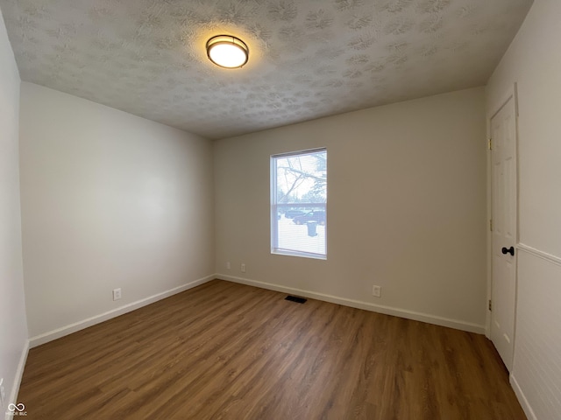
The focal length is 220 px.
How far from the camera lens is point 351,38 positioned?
1.53 metres

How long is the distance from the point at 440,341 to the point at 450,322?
359 mm

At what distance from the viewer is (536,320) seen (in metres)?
1.29

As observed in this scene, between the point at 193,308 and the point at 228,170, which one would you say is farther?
the point at 228,170

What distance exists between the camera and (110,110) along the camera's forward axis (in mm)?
2604

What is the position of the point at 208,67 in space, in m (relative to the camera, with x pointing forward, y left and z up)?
(1.86, 0.60, 1.18)

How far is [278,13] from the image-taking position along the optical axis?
1.33 metres

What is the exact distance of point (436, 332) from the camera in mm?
2242

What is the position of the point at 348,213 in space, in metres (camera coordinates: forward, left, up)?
(2.82, -0.86, -0.05)

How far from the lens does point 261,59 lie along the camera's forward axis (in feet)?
5.72

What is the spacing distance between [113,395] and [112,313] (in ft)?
4.43

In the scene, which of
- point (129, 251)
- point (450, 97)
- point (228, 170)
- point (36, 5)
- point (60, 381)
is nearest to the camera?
point (36, 5)

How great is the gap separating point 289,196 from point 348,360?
7.07 ft

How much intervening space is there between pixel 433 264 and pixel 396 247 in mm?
383

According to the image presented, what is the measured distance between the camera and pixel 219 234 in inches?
157

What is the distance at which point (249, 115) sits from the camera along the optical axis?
9.47 ft

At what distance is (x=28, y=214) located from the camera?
203cm

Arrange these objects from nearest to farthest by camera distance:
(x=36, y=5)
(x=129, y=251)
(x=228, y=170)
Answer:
(x=36, y=5) < (x=129, y=251) < (x=228, y=170)

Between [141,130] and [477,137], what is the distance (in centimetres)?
381

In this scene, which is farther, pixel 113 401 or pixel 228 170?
pixel 228 170

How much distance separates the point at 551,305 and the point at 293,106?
2.57 meters

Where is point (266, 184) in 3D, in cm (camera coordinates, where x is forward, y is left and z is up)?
(348, 21, 40)
